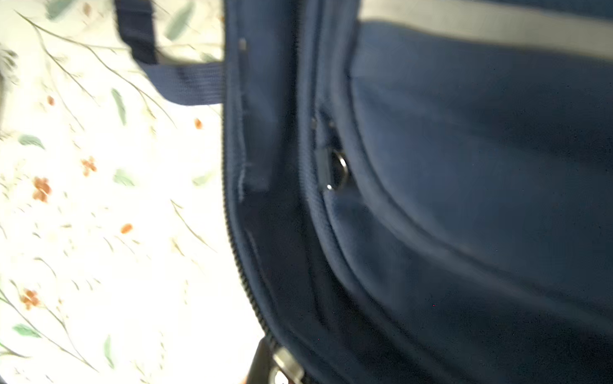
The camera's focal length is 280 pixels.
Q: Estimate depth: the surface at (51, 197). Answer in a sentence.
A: The surface at (51, 197) has a depth from the camera of 7.8 inches.
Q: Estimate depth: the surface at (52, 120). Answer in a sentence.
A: The surface at (52, 120) has a depth from the camera of 8.0 inches.
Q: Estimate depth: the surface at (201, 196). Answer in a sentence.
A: The surface at (201, 196) has a depth from the camera of 7.1 inches.
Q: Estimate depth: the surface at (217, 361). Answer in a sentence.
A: The surface at (217, 361) has a depth from the camera of 6.8 inches.
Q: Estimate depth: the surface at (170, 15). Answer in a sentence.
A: The surface at (170, 15) has a depth from the camera of 7.6 inches.
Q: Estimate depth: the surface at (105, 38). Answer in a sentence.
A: The surface at (105, 38) has a depth from the camera of 7.9 inches.
